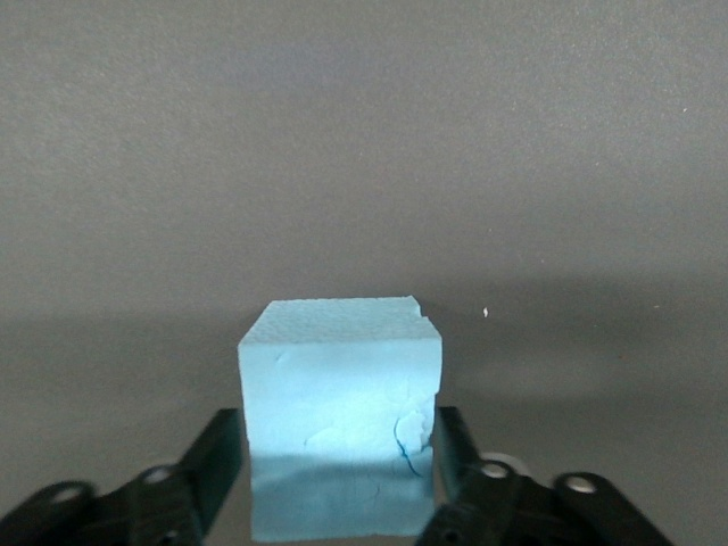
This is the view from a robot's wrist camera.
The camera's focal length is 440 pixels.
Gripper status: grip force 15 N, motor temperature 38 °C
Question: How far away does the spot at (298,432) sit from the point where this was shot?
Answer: 0.133 metres

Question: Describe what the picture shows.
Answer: A light blue block with a crack in its front face sits between two black gripper fingers against a plain grey surface.

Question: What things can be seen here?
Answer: A light blue foam-like block, two black gripper fingers, a grey surface

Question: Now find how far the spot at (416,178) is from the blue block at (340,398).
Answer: 0.091 metres

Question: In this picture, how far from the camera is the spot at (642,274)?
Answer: 0.184 metres

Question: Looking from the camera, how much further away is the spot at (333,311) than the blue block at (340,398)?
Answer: 0.032 metres

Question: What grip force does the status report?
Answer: 15 N

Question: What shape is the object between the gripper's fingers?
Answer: Roughly a cube

